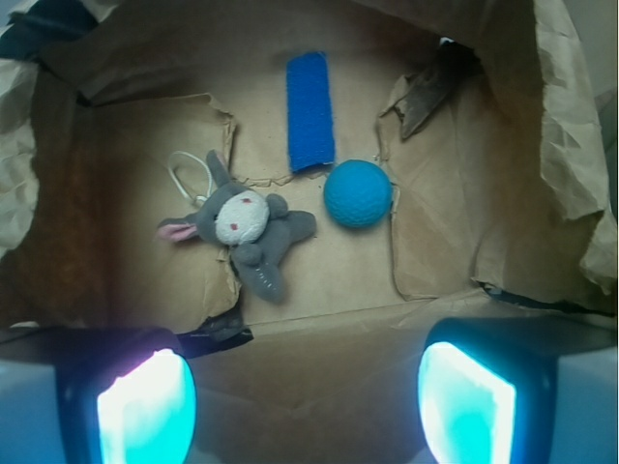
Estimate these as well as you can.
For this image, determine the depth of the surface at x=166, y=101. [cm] 19.8 centimetres
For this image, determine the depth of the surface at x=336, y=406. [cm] 13.1 centimetres
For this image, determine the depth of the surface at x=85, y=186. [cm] 19.6 centimetres
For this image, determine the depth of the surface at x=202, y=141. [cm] 20.3 centimetres
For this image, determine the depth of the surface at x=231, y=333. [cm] 19.9 centimetres
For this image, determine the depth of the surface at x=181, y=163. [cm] 20.3 centimetres
